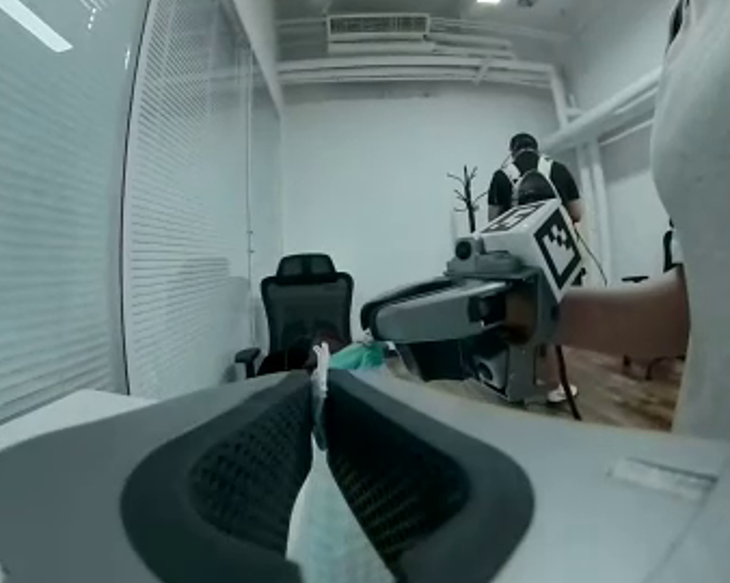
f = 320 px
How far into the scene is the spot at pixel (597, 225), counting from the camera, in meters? 2.93 meters
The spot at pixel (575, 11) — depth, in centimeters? 227 centimeters
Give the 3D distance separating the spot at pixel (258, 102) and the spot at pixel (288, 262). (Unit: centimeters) 110 centimeters
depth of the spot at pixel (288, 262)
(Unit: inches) 71 inches
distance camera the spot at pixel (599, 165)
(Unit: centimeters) 275 centimeters
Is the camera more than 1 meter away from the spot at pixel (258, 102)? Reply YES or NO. YES
